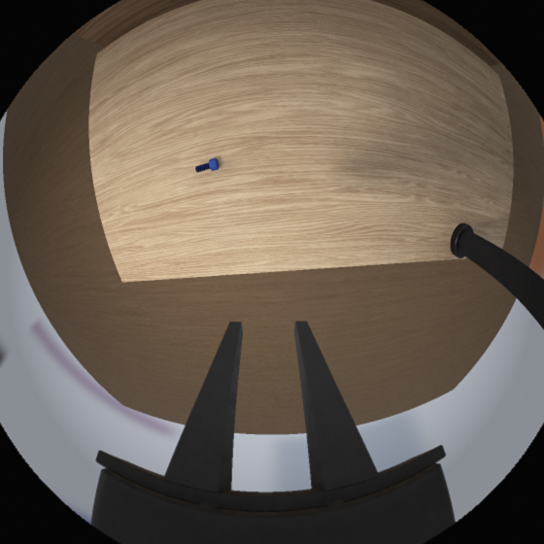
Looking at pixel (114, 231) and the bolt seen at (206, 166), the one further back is pixel (114, 231).
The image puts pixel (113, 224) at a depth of 32.7 centimetres.
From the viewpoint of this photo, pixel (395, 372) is 190.0 centimetres away.
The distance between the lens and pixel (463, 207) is 28.1 centimetres.
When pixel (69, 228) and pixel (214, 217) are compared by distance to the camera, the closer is pixel (214, 217).
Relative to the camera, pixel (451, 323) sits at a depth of 151.8 centimetres.
